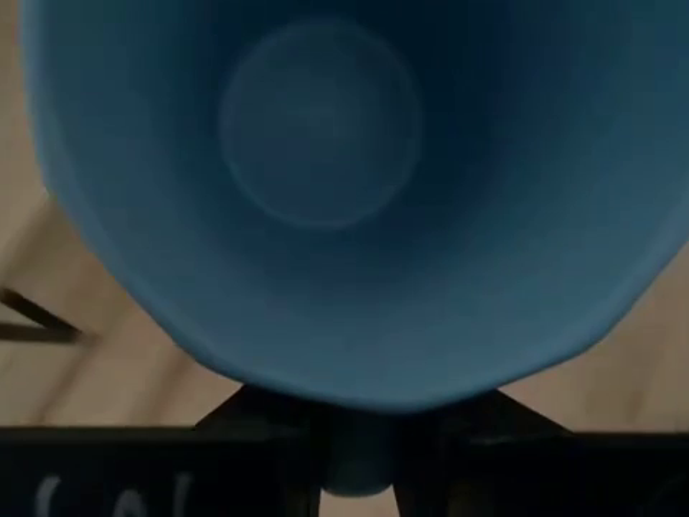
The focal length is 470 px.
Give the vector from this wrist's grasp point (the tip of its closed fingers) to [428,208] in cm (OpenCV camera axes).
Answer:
(2.0, -3.4, 1.9)

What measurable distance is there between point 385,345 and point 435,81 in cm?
8.6

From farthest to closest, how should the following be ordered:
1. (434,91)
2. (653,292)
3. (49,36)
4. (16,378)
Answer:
(653,292)
(16,378)
(434,91)
(49,36)

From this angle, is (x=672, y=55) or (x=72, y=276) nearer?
(x=672, y=55)

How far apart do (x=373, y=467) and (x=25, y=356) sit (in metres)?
0.339

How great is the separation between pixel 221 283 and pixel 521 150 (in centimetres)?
7.2

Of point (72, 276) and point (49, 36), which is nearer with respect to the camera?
point (49, 36)

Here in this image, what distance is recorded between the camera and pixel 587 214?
0.085 meters

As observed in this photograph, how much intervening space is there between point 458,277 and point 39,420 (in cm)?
34.9

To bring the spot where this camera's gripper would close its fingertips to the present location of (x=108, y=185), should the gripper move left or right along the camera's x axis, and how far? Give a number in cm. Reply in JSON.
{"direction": "left", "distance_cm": 4.1}

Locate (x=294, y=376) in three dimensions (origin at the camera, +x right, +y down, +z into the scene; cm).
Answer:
(-0.7, 1.8, 6.8)

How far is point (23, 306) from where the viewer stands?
328 mm

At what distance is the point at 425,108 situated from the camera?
14.0 centimetres

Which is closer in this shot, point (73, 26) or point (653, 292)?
point (73, 26)

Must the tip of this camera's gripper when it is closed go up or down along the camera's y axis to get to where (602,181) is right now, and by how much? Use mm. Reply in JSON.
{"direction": "up", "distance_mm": 34}

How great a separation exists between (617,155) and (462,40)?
0.174 feet

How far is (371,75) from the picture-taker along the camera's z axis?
0.141 m

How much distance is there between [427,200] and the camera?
132mm

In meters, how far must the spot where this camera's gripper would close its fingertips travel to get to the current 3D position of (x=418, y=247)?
0.028

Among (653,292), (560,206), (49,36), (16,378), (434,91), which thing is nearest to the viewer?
(49,36)

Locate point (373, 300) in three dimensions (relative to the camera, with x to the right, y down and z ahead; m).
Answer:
(0.006, 0.009, 0.096)

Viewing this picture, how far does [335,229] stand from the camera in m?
0.145

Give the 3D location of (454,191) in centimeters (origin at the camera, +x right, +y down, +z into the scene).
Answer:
(2.8, -1.7, 12.4)

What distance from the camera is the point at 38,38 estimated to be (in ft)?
0.218

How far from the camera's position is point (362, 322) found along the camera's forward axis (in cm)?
8.7

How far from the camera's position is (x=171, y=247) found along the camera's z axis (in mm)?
79

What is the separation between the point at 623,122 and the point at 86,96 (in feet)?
0.304
